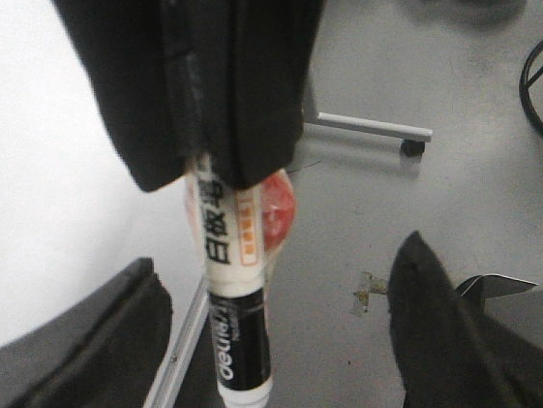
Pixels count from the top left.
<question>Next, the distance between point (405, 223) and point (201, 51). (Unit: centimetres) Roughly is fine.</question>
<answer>106 cm.</answer>
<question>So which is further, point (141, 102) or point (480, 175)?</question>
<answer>Point (480, 175).</answer>
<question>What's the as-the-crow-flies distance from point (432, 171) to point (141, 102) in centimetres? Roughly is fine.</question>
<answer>112 cm.</answer>
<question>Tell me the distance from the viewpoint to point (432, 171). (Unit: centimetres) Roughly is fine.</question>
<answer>113 cm.</answer>
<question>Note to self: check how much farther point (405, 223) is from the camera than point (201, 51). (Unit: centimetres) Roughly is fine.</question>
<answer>101 cm.</answer>
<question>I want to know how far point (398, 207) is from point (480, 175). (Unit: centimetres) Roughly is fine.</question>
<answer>21 cm.</answer>
